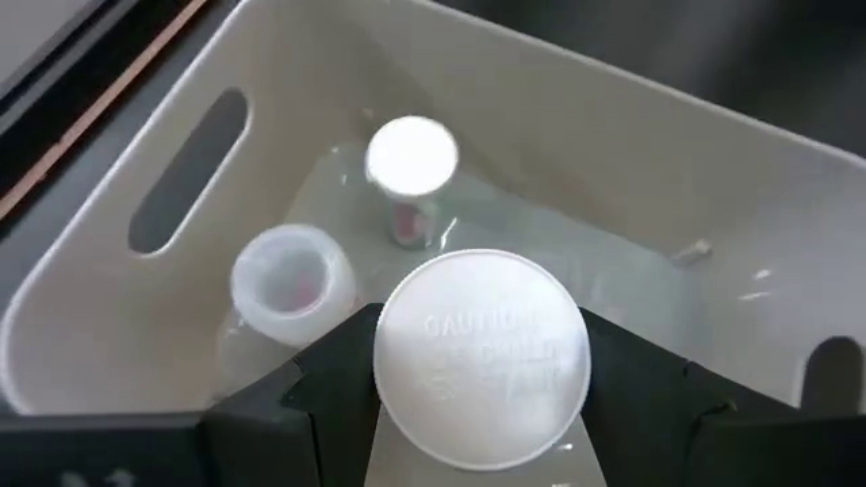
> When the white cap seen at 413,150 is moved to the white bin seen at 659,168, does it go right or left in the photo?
right
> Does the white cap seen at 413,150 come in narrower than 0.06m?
yep
